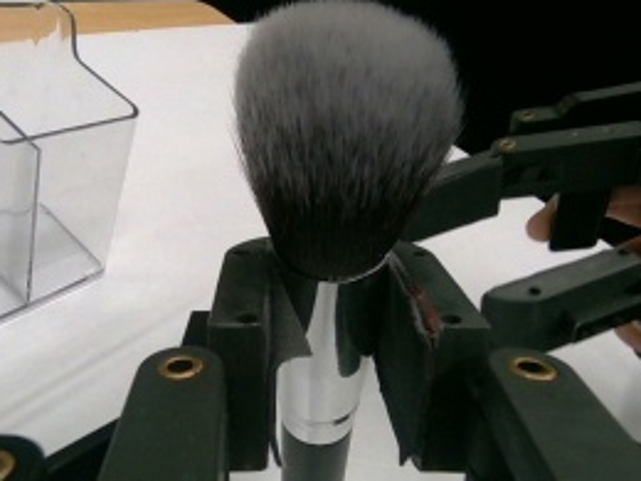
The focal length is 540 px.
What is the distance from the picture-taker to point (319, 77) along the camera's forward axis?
0.228ft

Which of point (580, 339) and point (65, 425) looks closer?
point (580, 339)

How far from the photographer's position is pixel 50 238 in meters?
0.197

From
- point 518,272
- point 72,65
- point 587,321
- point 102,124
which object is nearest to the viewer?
point 587,321

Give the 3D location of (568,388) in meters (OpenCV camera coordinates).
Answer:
(0.030, 0.018, 0.067)

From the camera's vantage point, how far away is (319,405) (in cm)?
10.2

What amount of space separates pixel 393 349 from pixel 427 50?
0.046 meters

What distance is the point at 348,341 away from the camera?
0.306 feet

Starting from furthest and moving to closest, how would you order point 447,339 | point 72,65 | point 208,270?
1. point 208,270
2. point 72,65
3. point 447,339

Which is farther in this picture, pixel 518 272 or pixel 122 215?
pixel 518 272

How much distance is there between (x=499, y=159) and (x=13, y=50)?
0.186 metres

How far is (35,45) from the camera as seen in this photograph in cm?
20.4

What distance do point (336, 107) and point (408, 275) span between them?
3.2cm

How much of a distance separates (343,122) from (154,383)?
0.041m

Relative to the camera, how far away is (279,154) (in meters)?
0.072

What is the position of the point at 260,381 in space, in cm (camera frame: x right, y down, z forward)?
(-0.9, 2.0, 7.7)

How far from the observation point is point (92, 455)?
0.207 feet

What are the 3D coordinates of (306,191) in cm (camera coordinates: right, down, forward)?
(-0.2, -0.7, 7.4)

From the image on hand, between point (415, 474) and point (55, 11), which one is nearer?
point (55, 11)

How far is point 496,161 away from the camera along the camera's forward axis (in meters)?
0.188

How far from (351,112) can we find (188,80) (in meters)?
0.386

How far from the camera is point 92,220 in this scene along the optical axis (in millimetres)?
213

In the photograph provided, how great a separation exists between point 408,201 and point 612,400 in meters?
0.314
